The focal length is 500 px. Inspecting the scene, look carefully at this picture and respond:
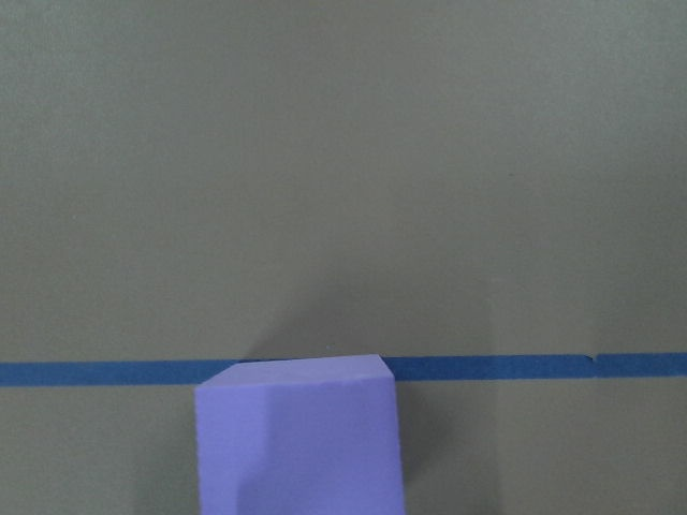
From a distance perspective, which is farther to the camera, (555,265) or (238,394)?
(555,265)

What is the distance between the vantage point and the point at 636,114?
21.4 centimetres

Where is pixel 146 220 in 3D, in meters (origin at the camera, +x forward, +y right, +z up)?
(0.216, -0.085, 0.017)

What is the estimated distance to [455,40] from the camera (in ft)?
0.72

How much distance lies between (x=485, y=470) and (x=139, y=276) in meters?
0.17

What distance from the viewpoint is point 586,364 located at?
207 mm

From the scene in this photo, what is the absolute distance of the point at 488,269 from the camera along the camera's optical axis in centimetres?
21.1

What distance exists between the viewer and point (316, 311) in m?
0.21

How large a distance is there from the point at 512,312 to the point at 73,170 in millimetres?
199

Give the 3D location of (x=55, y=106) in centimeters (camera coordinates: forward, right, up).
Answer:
(22.0, -12.7, 6.8)

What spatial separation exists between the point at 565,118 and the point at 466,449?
14.7cm

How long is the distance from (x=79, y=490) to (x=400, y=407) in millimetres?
139

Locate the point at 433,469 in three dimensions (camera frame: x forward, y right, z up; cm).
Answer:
(20.6, 3.7, -8.7)

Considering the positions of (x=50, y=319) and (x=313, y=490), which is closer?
(x=313, y=490)

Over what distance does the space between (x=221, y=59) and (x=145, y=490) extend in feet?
0.62

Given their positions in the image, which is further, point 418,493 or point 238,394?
point 418,493

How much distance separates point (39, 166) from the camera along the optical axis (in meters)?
0.22

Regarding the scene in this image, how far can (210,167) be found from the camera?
0.711 feet

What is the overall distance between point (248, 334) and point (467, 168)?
4.62 inches

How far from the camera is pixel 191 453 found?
0.21 m

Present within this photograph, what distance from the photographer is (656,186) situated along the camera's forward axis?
0.695 ft
